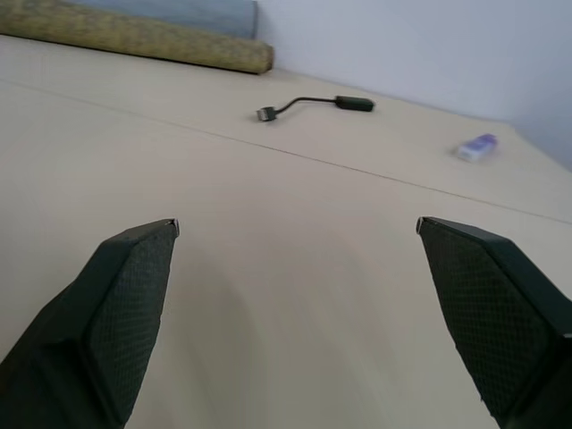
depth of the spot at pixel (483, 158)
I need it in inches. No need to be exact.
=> 18 in.
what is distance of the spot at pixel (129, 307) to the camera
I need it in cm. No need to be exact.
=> 7 cm.
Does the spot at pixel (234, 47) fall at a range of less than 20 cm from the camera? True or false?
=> False.
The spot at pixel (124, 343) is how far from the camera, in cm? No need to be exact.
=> 7 cm.
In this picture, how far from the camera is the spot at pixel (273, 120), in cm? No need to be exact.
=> 41 cm.
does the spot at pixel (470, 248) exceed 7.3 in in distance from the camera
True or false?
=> False.
